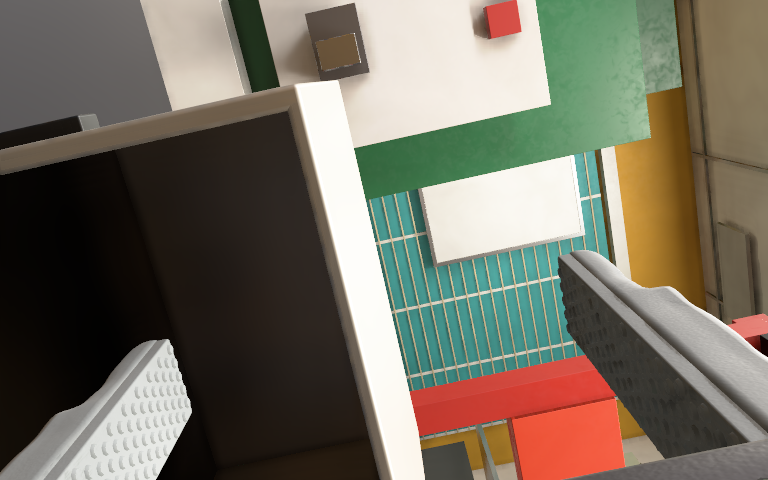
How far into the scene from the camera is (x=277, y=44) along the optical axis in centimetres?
209.7

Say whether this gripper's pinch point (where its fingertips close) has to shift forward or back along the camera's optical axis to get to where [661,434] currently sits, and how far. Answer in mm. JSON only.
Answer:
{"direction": "back", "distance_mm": 61}

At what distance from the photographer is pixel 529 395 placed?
1.520m

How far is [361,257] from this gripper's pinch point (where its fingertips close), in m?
0.140

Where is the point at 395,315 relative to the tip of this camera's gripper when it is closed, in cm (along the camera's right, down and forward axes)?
(9.3, 55.9, 482.9)

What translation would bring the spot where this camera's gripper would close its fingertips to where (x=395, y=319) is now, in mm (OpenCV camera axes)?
(94, 593, 4852)

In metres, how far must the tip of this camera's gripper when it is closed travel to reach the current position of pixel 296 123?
0.076

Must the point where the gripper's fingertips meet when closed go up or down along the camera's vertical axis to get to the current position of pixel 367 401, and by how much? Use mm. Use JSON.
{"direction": "down", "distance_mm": 32}

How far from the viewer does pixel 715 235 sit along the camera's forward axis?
15.392 ft

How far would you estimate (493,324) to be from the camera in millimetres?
5065

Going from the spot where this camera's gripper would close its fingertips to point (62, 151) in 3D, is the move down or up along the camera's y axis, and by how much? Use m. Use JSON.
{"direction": "up", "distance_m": 0.056}

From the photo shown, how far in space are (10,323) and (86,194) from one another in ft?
0.421

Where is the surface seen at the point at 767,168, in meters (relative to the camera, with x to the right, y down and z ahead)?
(2.297, -0.428, 3.868)

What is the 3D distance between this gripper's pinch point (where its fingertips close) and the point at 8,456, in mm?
212

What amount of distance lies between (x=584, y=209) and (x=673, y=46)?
8.277ft

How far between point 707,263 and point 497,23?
3.656 meters

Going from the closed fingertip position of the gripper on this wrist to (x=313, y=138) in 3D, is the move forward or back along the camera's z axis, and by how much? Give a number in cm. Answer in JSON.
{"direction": "forward", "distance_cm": 3.5}

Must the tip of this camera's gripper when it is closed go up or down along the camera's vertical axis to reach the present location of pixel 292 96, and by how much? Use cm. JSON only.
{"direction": "up", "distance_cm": 7.4}

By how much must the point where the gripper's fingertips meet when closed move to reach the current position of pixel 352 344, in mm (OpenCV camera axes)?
(-7, 10, 49)

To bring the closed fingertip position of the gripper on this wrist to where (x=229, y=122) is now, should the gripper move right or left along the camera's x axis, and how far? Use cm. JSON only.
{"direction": "left", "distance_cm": 4.7}
